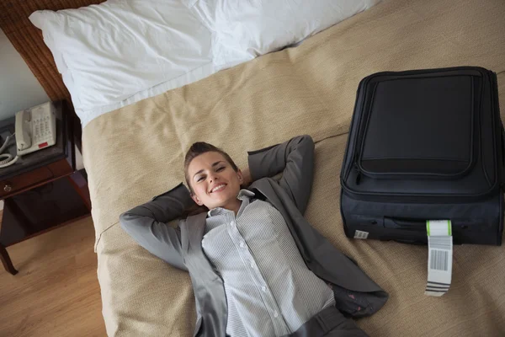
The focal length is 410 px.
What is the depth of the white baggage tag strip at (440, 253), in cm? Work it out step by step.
Edges: (439, 220), (438, 296)
True size ~ 20.3 cm
Apparent size = sqrt((439 - 438)**2 + (296 - 220)**2) = 76 px
Distance from the camera = focal length * true size / apparent size = 410 * 20.3 / 76 = 109.5 cm
